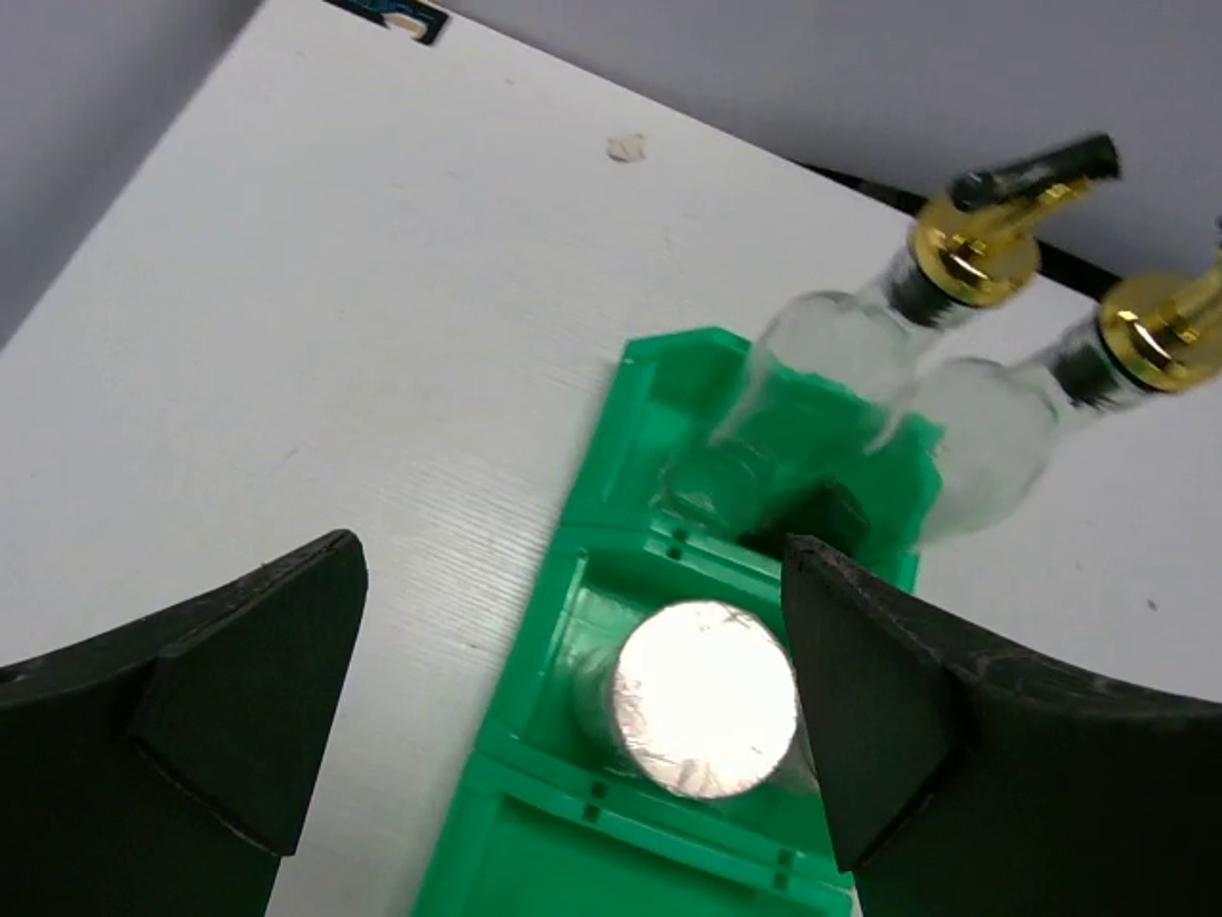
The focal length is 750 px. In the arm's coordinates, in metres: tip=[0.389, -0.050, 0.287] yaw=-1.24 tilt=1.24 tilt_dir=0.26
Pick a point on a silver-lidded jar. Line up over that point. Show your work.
Silver-lidded jar: at (690, 705)
Going straight down, the gripper lands at: (479, 668)
Error right in the picture ≈ 0.065 m
Error up in the picture ≈ -0.024 m
Picture right, in the arm's axes = (cos(yaw), sin(yaw)) = (cos(-1.24), sin(-1.24)) = (0.325, -0.946)
Picture up, in the arm's axes = (-sin(yaw), cos(yaw)) = (0.946, 0.325)
Move = error right × picture right + error up × picture up = 0.065 × (0.325, -0.946) + (-0.024) × (0.946, 0.325) = (-0.002, -0.069) m
Goal = tip + move = (0.389, -0.050) + (-0.002, -0.069) = (0.387, -0.119) m
Length of the move = √((-0.002)² + (-0.069)²) = 0.069 m
Lined up to begin with (within 0.02 m)? 0.069 ≥ 0.02, so no
